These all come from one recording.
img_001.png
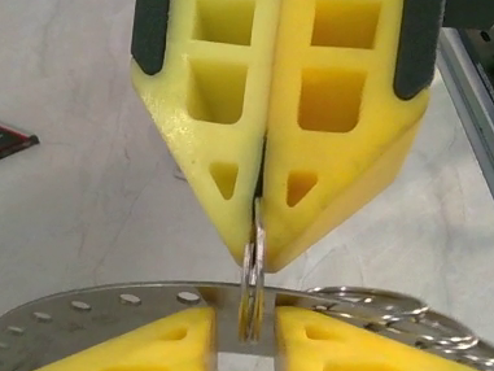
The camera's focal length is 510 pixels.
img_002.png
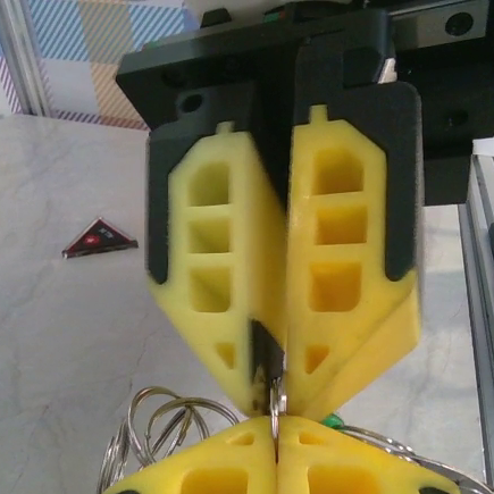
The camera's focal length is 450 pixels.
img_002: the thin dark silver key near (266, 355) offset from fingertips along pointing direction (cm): 1.0
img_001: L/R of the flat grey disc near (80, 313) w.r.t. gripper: left
